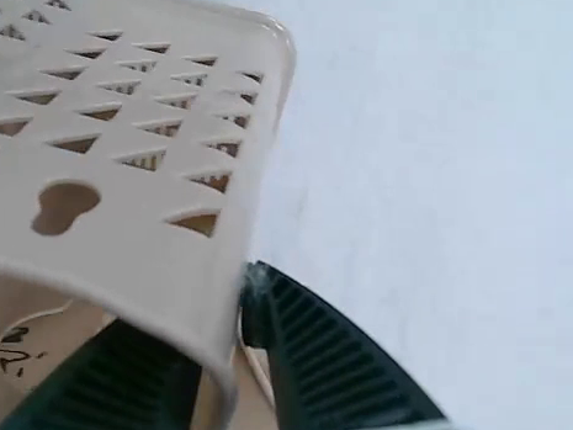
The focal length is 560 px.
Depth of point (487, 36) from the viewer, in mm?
Depth: 273 millimeters.
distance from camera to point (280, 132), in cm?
Looks like 26.5 centimeters.
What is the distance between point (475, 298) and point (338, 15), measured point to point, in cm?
Just about 15.2 centimeters.
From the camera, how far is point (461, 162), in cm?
Estimated at 27.6 centimeters.
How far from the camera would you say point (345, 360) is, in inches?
Roughly 4.0 inches from the viewpoint.
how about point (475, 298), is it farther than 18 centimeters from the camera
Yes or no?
yes
